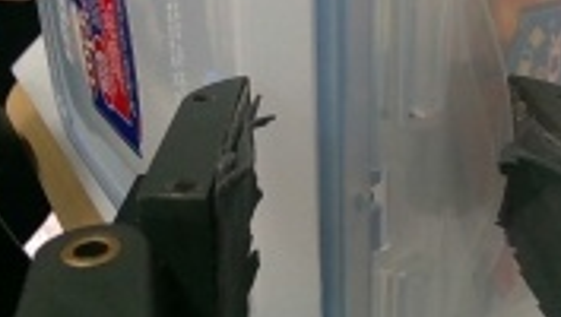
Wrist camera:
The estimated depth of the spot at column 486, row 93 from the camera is 99 mm.
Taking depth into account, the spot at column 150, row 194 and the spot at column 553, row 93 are 57 mm apart.
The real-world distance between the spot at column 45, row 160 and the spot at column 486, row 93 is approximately 364 mm.
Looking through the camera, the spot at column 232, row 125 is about 89 mm away.
